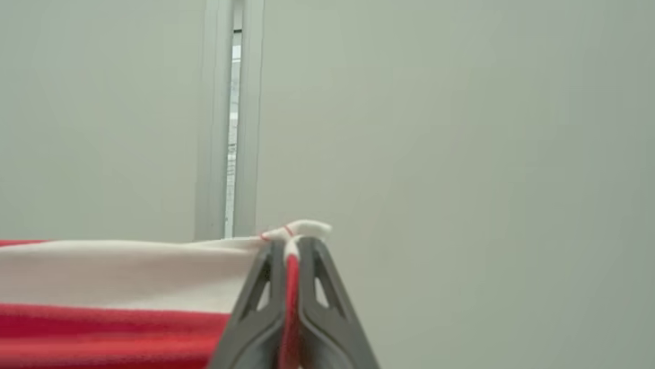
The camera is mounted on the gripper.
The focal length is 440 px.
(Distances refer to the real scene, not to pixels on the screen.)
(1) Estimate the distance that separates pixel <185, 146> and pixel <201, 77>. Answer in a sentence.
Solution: My estimate is 0.089 m.
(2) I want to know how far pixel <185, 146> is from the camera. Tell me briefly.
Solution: 0.535 m from the camera.
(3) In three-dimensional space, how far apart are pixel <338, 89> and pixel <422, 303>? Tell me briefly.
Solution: Approximately 0.270 m.
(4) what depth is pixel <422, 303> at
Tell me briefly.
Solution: Depth: 0.509 m.
